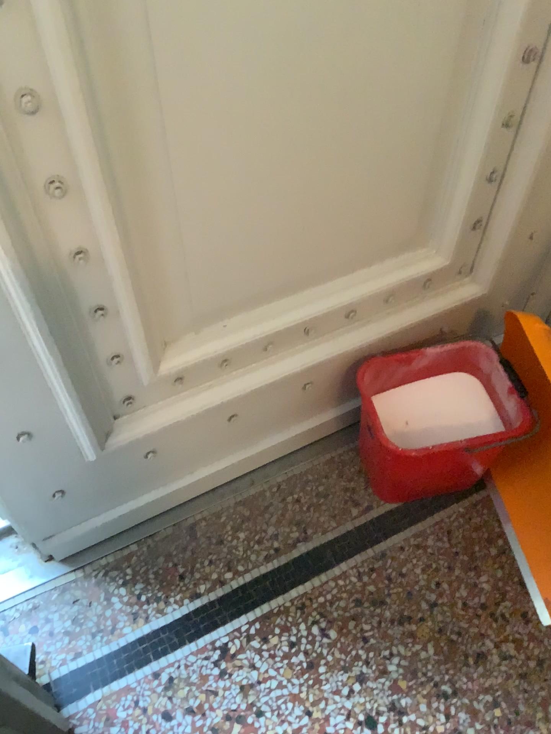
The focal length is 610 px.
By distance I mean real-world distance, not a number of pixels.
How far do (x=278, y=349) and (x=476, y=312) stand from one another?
55cm

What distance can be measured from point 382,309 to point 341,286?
14 centimetres

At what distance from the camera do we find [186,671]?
112 centimetres

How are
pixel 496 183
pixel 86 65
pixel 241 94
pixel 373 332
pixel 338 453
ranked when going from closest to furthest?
pixel 86 65 < pixel 241 94 < pixel 496 183 < pixel 373 332 < pixel 338 453

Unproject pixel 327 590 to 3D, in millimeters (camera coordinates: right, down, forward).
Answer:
(104, 457, 1206)

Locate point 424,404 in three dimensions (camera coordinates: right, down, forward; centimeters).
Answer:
(32, 10, 130)

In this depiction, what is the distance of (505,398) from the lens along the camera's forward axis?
3.93 ft

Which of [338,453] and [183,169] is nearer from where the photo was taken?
[183,169]

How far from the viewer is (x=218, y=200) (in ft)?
2.77

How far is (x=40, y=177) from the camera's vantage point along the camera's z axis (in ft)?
2.26

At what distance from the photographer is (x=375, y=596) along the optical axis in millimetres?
1197

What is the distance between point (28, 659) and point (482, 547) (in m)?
0.90

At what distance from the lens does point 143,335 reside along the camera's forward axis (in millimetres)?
934

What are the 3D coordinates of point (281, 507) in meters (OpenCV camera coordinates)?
(0.02, 0.32, 1.33)

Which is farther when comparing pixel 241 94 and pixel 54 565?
pixel 54 565

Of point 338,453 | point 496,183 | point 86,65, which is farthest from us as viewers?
point 338,453

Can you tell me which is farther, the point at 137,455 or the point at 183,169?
the point at 137,455

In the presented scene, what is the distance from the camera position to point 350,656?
3.71 feet

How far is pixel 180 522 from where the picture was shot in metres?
1.31

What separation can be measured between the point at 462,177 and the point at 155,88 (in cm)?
57

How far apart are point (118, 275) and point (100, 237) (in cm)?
6

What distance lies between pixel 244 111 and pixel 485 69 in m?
0.38

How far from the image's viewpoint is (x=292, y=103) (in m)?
0.79
